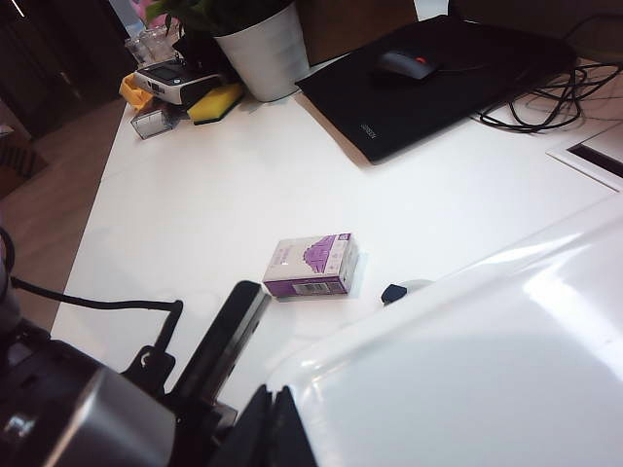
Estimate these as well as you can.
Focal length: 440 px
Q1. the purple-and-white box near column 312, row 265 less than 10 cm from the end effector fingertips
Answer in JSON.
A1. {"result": false}

